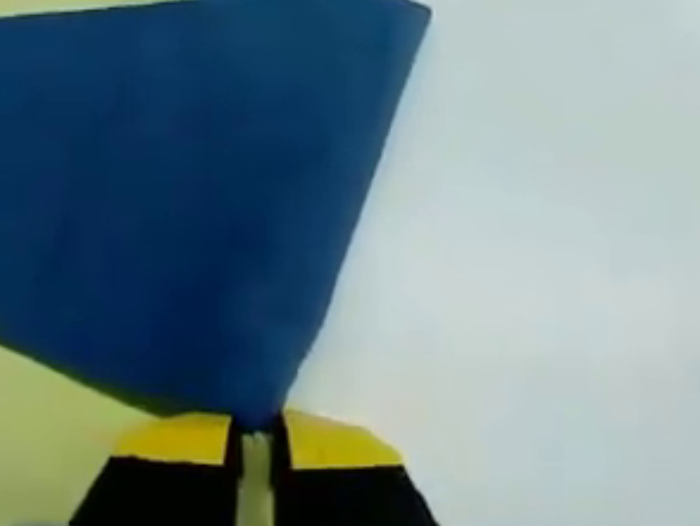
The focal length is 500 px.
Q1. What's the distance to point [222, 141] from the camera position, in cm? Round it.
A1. 13

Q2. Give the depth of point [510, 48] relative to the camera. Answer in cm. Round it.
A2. 17

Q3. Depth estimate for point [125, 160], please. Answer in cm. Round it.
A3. 13

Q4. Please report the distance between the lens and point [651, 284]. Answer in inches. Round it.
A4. 6

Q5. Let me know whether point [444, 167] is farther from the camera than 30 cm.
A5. no

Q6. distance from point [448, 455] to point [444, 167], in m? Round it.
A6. 0.08

